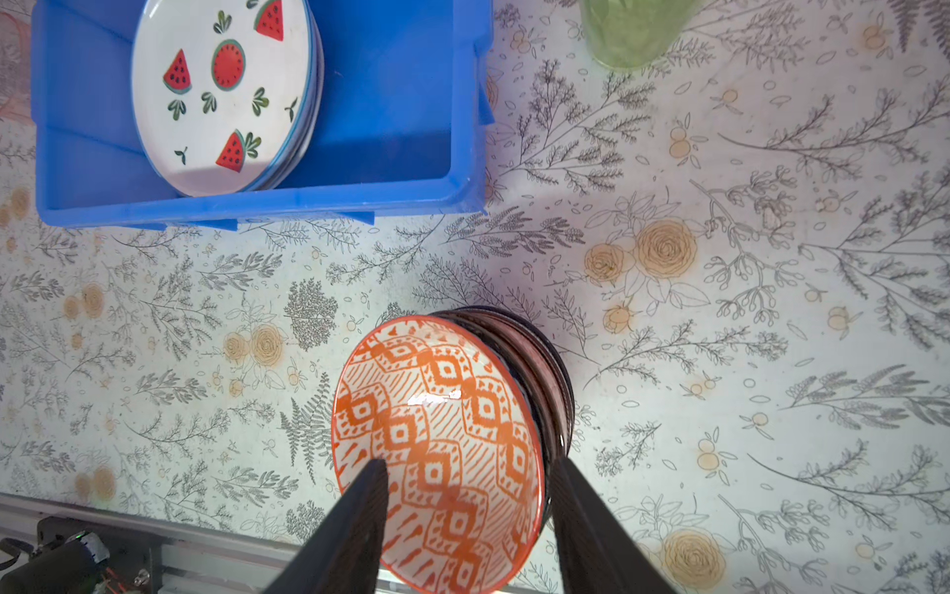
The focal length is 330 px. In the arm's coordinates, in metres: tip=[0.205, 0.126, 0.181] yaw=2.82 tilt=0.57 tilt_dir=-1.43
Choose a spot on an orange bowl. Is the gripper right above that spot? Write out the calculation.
Orange bowl: at (437, 401)
Spot straight below the gripper: (508, 399)
Error right in the image ≈ -0.041 m
Error up in the image ≈ -0.006 m
Image right, in the arm's axes = (cos(yaw), sin(yaw)) = (cos(2.82), sin(2.82)) = (-0.949, 0.316)
Image up, in the arm's axes = (-sin(yaw), cos(yaw)) = (-0.316, -0.949)
Move = error right * image right + error up * image up = -0.041 * (-0.949, 0.316) + (-0.006) * (-0.316, -0.949) = (0.041, -0.007) m
Target = tip + move = (0.205, 0.126) + (0.041, -0.007) = (0.246, 0.119) m
Distance to move = sqrt(0.041^2 + (-0.007)^2) = 0.042 m
Lined up (within 0.02 m)? 0.042 >= 0.02, so no
